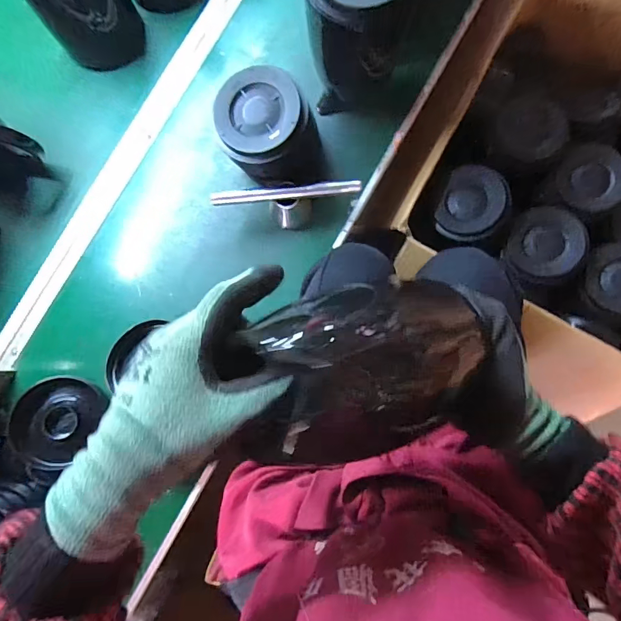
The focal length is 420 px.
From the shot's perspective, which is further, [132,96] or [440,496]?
[132,96]

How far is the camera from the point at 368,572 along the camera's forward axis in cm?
27.6

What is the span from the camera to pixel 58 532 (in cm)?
21.5

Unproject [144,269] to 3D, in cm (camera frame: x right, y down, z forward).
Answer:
(-24.7, -6.1, 62.3)

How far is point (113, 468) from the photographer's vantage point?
222 mm

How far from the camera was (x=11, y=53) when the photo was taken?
0.646 meters

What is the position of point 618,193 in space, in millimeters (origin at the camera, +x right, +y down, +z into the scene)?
(488, -186, 665)

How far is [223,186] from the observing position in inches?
25.02

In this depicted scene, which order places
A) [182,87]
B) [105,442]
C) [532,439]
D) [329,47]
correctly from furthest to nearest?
[182,87]
[329,47]
[532,439]
[105,442]

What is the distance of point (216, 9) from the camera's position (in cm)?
64.5

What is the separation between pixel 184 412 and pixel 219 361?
35 millimetres

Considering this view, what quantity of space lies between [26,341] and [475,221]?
70.7cm

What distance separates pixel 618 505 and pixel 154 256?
597mm

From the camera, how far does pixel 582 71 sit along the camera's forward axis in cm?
77.8

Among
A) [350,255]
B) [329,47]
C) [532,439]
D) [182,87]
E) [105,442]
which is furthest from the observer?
[182,87]

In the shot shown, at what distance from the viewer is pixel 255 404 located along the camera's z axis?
9.32 inches

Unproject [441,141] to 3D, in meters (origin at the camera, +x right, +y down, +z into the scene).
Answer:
(0.206, -0.266, 0.660)

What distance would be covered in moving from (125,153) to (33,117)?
0.460 ft

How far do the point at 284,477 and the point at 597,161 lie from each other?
661mm

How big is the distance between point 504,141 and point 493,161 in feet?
0.109

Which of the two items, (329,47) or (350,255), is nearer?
(350,255)

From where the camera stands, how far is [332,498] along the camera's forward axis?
0.432 metres

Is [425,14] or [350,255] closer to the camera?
[350,255]
